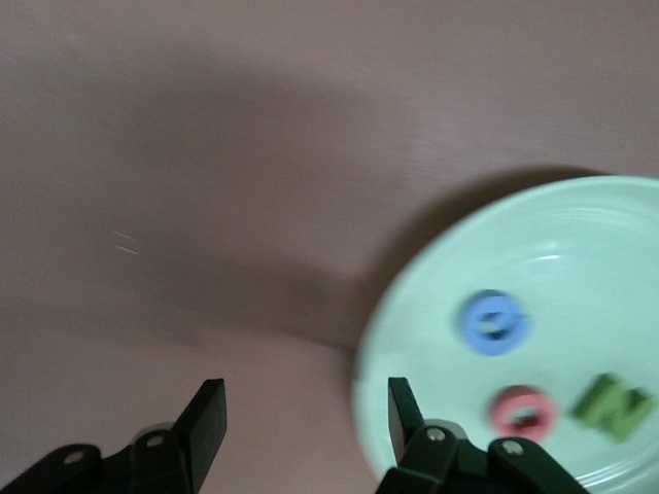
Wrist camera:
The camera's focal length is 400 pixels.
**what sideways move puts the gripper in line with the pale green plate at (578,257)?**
0.126m right.

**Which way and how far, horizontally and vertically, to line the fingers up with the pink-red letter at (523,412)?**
0.112m right; 0.031m down.

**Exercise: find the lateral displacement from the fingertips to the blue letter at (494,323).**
0.089m right.

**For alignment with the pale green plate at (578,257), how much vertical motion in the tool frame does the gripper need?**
0.053m up.

